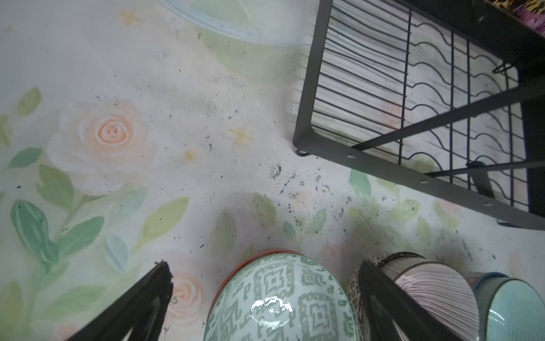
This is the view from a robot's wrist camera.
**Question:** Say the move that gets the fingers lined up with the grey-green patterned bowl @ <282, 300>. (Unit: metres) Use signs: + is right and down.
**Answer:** [+0.019, +0.110]

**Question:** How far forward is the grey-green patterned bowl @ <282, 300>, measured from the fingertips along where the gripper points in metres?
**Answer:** 0.052

